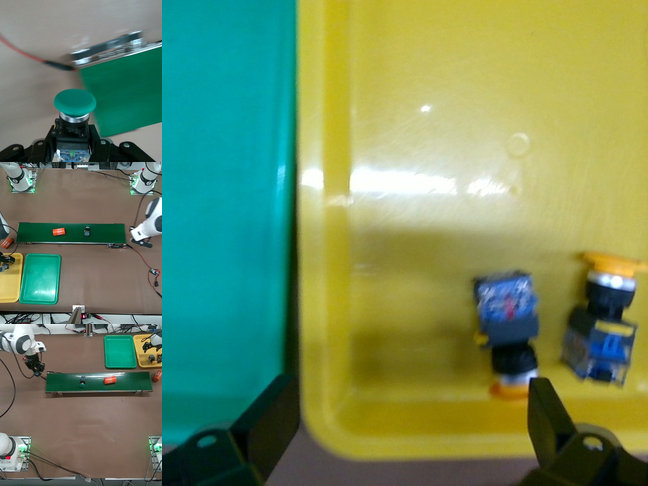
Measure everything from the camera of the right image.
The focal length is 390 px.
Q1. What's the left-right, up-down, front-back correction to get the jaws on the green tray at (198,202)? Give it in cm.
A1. Left 14.4 cm, up 7.6 cm, forward 9.4 cm

